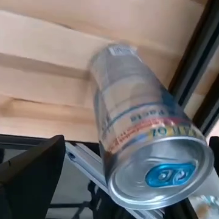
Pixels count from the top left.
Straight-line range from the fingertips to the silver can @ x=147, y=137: 2.2 cm.
